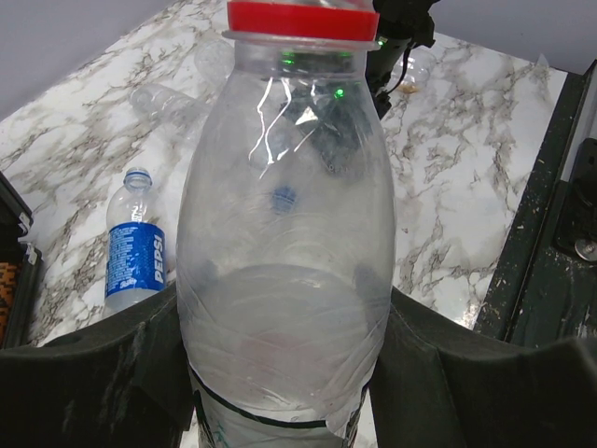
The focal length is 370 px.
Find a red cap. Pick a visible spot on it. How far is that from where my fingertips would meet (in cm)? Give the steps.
Where the fingertips would meet: pixel (285, 274), depth ~ 14.9 cm
Red cap: pixel (281, 19), depth ~ 6.5 cm
Forward = object depth - fingertip depth = 6.5 - 14.9 = -8.4 cm
Right of the fingertips ~ 0.3 cm
Down from the fingertips ~ -5.6 cm
Total distance = sqrt(forward**2 + right**2 + down**2) = sqrt((-8.4)**2 + 0.3**2 + (-5.6)**2) = 10.1 cm
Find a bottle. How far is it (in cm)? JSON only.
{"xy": [135, 268], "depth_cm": 35.2}
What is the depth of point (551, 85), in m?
0.574
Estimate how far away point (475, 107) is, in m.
0.548
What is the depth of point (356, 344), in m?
0.085
